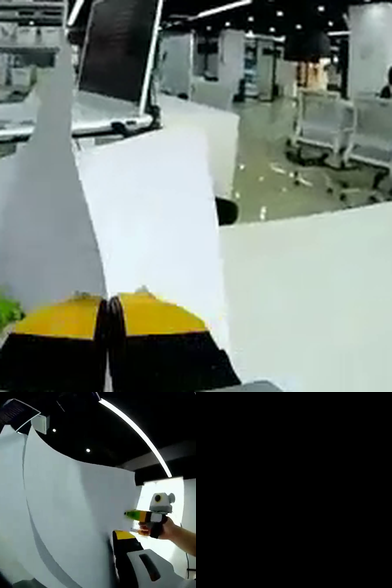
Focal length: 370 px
| point-to-point distance the white table at pixel (387,317)–point (9,303) (feet) | 1.2 |
| point (249,244) range from camera (feet) | 1.7 |
| Distance (point (301,202), point (380,188)) (feet) | 2.4 |
| less depth (point (9,303) vs point (301,202)) | point (9,303) |
| spatial distance point (273,71) to point (249,244) (feet) | 15.3 |
